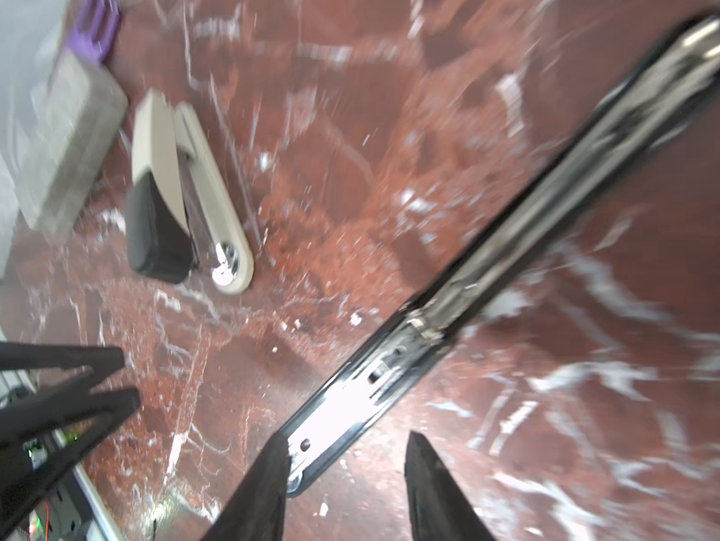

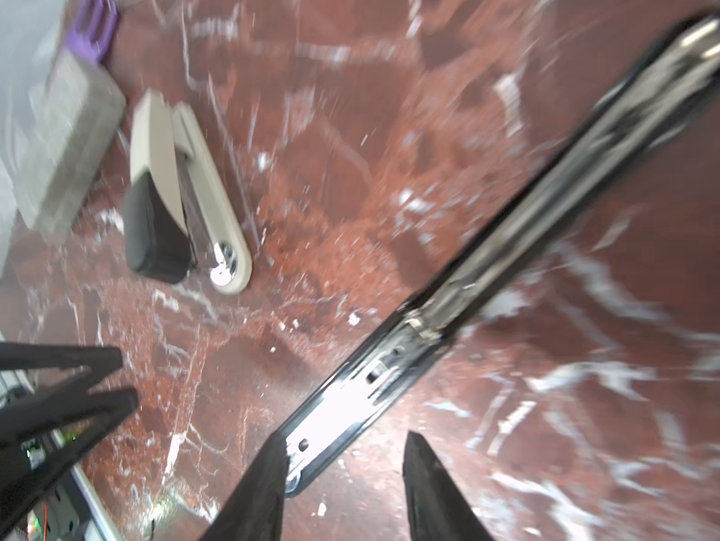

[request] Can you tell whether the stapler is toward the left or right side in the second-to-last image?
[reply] left
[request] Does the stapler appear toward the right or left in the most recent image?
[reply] left
